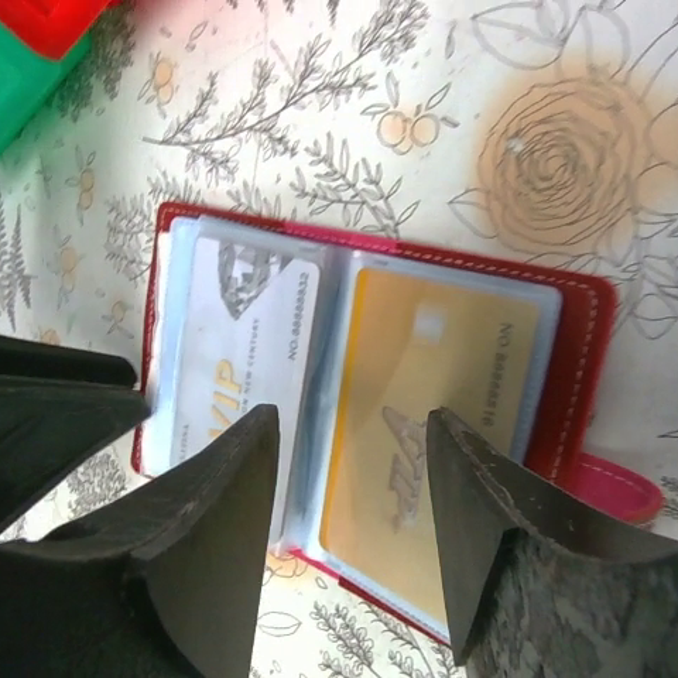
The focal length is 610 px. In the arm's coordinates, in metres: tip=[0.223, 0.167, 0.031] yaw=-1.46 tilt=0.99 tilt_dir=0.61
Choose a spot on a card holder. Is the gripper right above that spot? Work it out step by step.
Card holder: at (434, 328)
Going straight down, the gripper lands at: (391, 411)
Gap right in the image ≈ 0.013 m
Gap up in the image ≈ 0.022 m
Image right, in the arm's axes = (cos(yaw), sin(yaw)) = (cos(-1.46), sin(-1.46)) = (0.111, -0.994)
Image up, in the arm's axes = (-sin(yaw), cos(yaw)) = (0.994, 0.111)
Move = gap right × image right + gap up × image up = 0.013 × (0.111, -0.994) + 0.022 × (0.994, 0.111) = (0.023, -0.010) m
New position = tip + move = (0.223, 0.167) + (0.023, -0.010) = (0.246, 0.157) m
Length of the move = √(0.023² + (-0.010)²) = 0.025 m
Lined up (within 0.02 m)? 0.025 ≥ 0.02, so no
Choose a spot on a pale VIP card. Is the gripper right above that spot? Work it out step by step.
Pale VIP card: at (250, 302)
Going straight down, the gripper lands at: (391, 411)
Gap right in the image ≈ -0.048 m
Gap up in the image ≈ 0.029 m
Image right, in the arm's axes = (cos(yaw), sin(yaw)) = (cos(-1.46), sin(-1.46)) = (0.111, -0.994)
Image up, in the arm's axes = (-sin(yaw), cos(yaw)) = (0.994, 0.111)
Move = gap right × image right + gap up × image up = -0.048 × (0.111, -0.994) + 0.029 × (0.994, 0.111) = (0.023, 0.051) m
New position = tip + move = (0.223, 0.167) + (0.023, 0.051) = (0.246, 0.218) m
Length of the move = √(0.023² + 0.051²) = 0.056 m
Lined up (within 0.02 m)? 0.056 ≥ 0.02, so no
